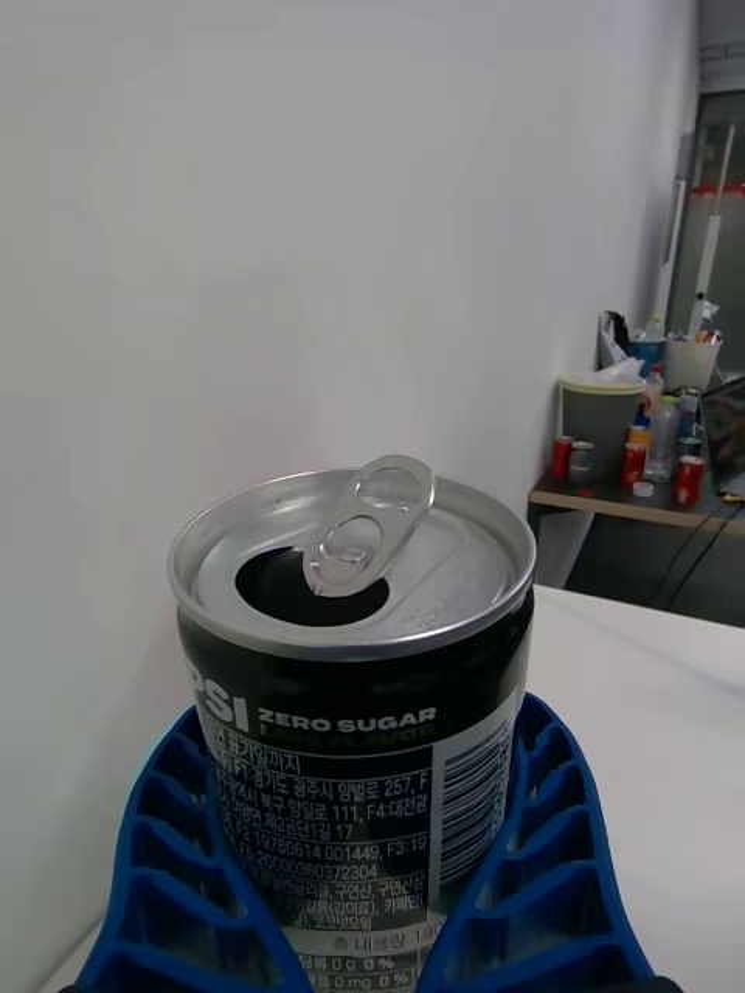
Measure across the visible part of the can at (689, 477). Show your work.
Real size ~ 11.8 cm
Endpoints: (684, 505), (693, 456)
Size in pixels = sqrt((693 - 684)**2 + (505 - 456)**2) = 50 px
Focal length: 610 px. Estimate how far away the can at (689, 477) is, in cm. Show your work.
Distance from the camera = focal length * real size / size in pixels = 610 * 11.8 / 50 = 144.0 cm
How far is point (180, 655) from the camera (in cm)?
46.2
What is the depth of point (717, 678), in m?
0.647
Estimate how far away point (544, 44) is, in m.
1.022
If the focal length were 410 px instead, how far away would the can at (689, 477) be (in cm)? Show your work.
Distance from the camera = focal length * real size / size in pixels = 410 * 11.8 / 50 = 96.8 cm
